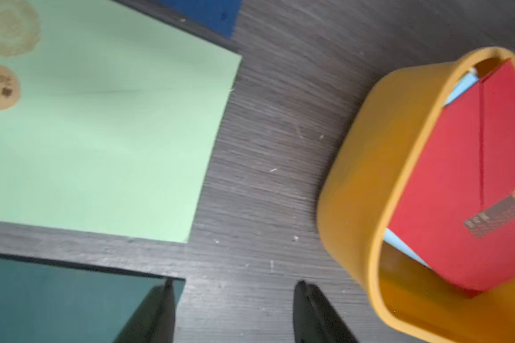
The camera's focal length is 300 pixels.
Q1. Should you shift left or right to be lined up with the shallow mustard-yellow plastic box located at column 496, row 327?
A1. Right

Q2. left or right for the shared red envelope located at column 490, row 215
A2. Right

Q3. In the eye-in-hand camera, how far vertically is the shallow mustard-yellow plastic box located at column 496, row 327 from the gripper's approach line? In cm, please.
A3. Down: 14.4cm

